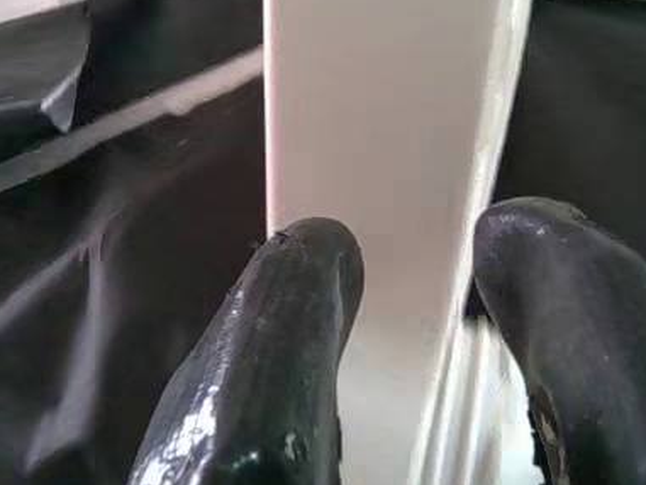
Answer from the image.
The depth gap between the spot at (273, 239) and the farther spot at (365, 36) is 0.03 meters.
The depth gap between the spot at (536, 395) and the farther spot at (343, 187) is 0.05 meters.
The depth gap between the spot at (580, 355) and the farther spot at (397, 87) is 0.05 meters.
The distance from the camera to the spot at (433, 158) is 0.12 meters.
The vector from the spot at (580, 355) to the spot at (536, 395) has a length of 0.01 meters.
The spot at (343, 187) and the spot at (365, 36) are 0.03 meters apart.
Measured point to point, the spot at (397, 87) and the spot at (273, 239) are 0.04 meters apart.
